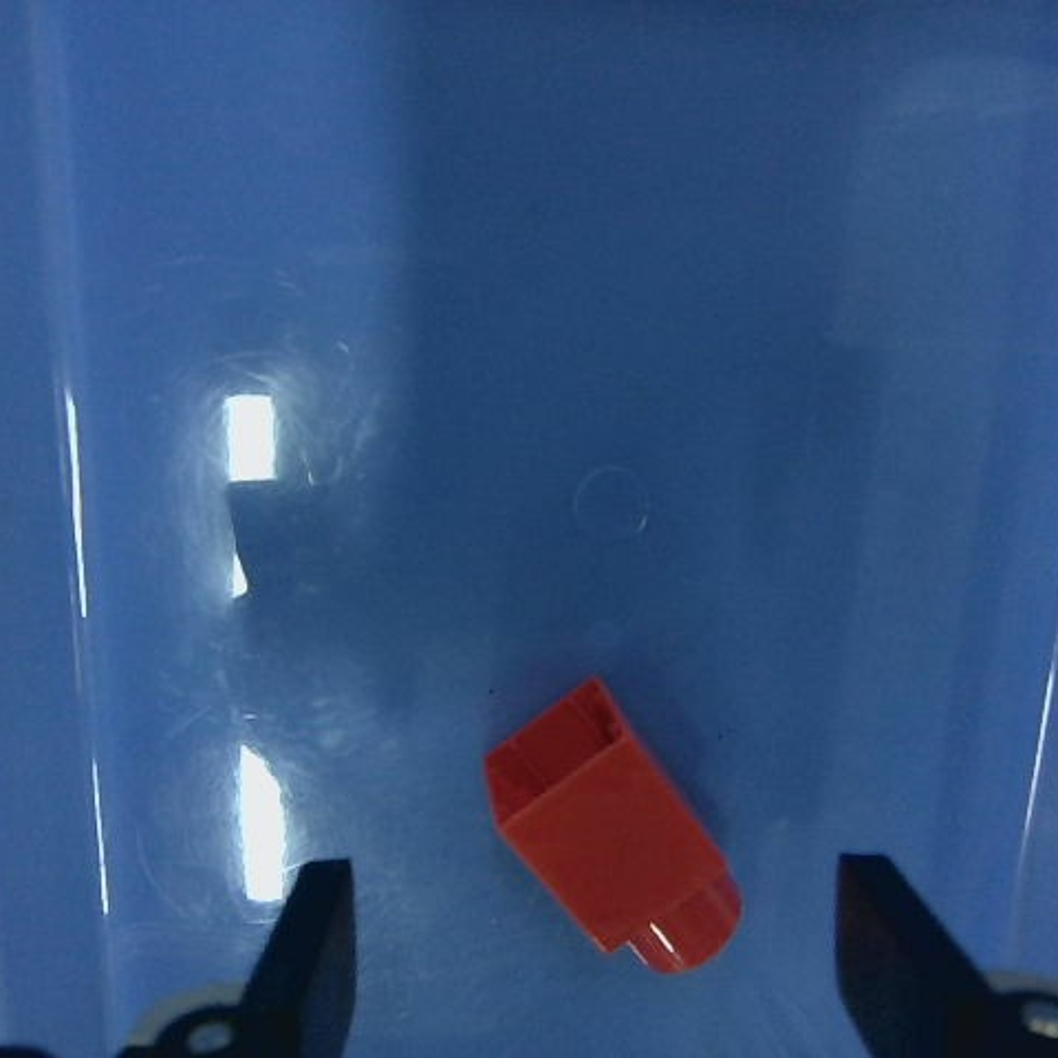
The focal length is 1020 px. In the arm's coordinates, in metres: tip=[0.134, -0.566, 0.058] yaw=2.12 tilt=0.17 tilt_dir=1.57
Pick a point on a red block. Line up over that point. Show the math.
Red block: pixel (605, 829)
Going straight down, the gripper lands at: (553, 799)
Offset right in the picture ~ 0.011 m
Offset up in the picture ~ -0.008 m
Picture right, in the arm's axes = (cos(yaw), sin(yaw)) = (cos(2.12), sin(2.12)) = (-0.522, 0.853)
Picture up, in the arm's axes = (-sin(yaw), cos(yaw)) = (-0.853, -0.522)
Move = offset right * picture right + offset up * picture up = 0.011 * (-0.522, 0.853) + (-0.008) * (-0.853, -0.522) = (0.001, 0.014) m
Target = tip + move = (0.134, -0.566) + (0.001, 0.014) = (0.135, -0.552) m
Length of the move = sqrt(0.001**2 + 0.014**2) = 0.014 m
Lined up to begin with (within 0.02 m)? 0.014 < 0.02, so yes
